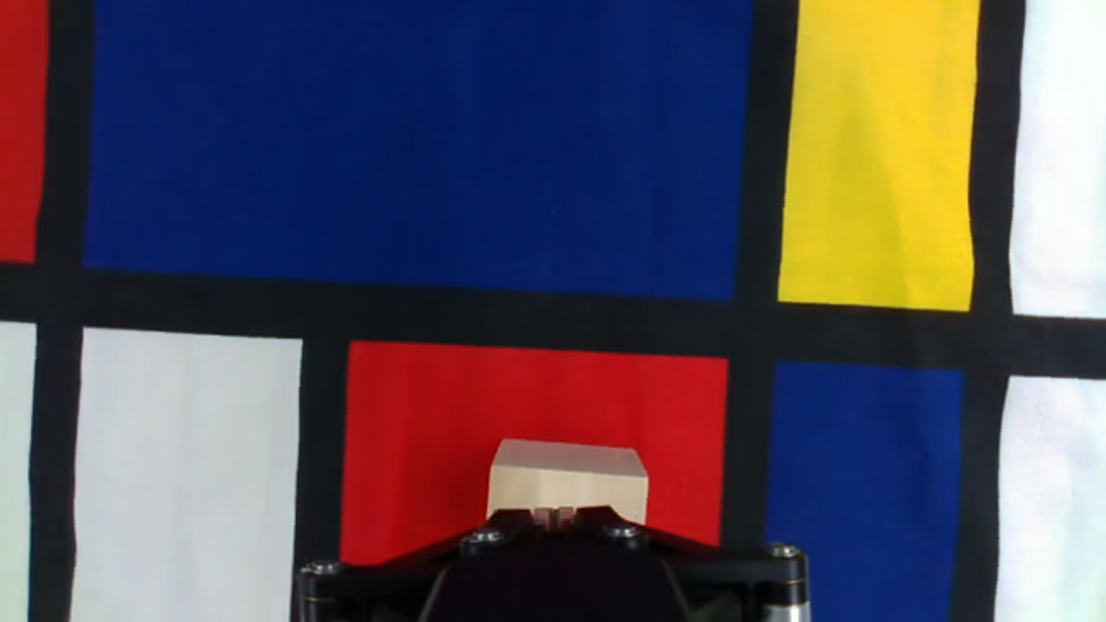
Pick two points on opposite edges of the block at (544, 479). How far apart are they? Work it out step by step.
True size ≈ 6.0 cm
Edges: (489, 477), (646, 484)
Size in pixels = √((646 - 489)² + (484 - 477)²) = 157 px
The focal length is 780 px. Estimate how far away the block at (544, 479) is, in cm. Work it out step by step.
Depth = focal length · true size / size in pixels = 780 · 6.0 / 157 = 29.8 cm
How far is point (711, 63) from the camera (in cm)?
35.4
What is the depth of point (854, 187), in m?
0.36
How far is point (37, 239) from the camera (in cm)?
35.1
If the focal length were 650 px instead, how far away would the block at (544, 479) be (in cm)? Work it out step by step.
Depth = focal length · true size / size in pixels = 650 · 6.0 / 157 = 24.8 cm
